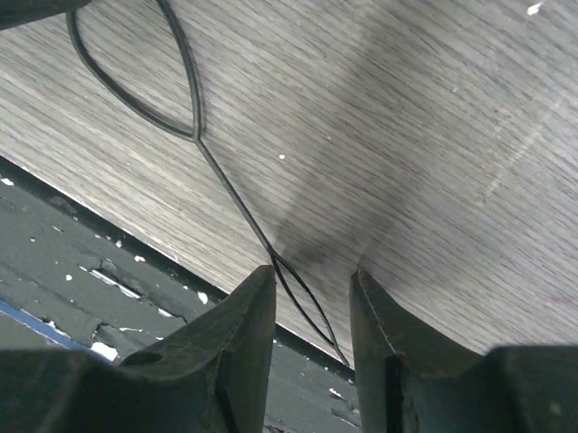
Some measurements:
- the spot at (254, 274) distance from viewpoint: 13.6 centimetres
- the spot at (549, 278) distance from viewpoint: 13.2 centimetres
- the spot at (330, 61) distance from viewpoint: 12.1 centimetres
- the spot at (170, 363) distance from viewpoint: 7.1 centimetres
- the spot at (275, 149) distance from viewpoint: 13.6 centimetres
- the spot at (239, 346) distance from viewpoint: 8.2 centimetres
